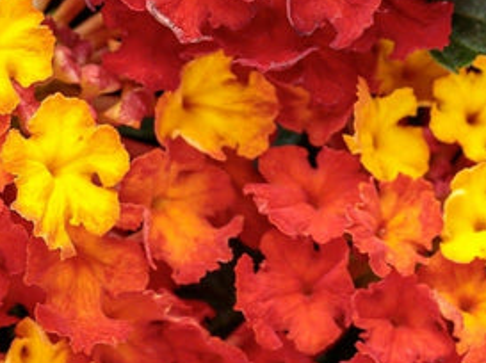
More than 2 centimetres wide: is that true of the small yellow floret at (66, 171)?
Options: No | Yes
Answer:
No
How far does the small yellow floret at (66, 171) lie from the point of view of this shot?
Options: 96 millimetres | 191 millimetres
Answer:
191 millimetres
